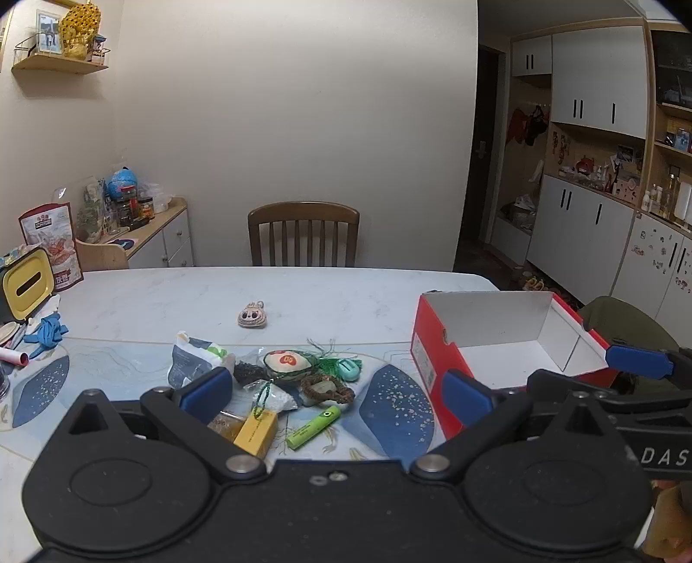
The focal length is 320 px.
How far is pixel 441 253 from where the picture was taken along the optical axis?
1.572 meters

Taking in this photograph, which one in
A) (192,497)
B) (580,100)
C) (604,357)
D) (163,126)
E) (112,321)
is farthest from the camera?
(580,100)

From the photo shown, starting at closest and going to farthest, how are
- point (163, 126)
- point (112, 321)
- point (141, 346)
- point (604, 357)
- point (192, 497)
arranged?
point (192, 497), point (604, 357), point (141, 346), point (112, 321), point (163, 126)

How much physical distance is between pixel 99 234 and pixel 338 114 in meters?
1.046

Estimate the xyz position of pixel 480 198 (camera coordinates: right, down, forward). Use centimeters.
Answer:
(147.7, -101.7, 306.9)

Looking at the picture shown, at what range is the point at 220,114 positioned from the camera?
1133 mm

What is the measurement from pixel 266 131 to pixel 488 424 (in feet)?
4.529

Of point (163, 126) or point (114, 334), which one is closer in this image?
point (114, 334)

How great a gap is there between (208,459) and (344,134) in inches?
54.67

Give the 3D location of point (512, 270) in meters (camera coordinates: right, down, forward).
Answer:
(1.555, -0.231, 2.609)

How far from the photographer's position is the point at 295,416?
39.9cm

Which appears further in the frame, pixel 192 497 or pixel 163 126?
pixel 163 126

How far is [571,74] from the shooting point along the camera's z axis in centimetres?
153.6

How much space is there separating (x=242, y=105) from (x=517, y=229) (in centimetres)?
257.9

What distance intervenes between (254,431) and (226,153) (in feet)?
4.020

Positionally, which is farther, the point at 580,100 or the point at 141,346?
the point at 580,100

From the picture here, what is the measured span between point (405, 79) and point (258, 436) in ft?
4.628

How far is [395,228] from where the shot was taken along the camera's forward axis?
1.477 meters

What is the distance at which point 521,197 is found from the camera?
263.2 cm

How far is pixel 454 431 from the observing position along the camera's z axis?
0.349m

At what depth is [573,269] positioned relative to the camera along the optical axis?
196.8cm

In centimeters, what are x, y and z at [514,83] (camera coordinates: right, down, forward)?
(172.3, -209.5, 233.5)

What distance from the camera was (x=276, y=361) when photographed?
0.434m
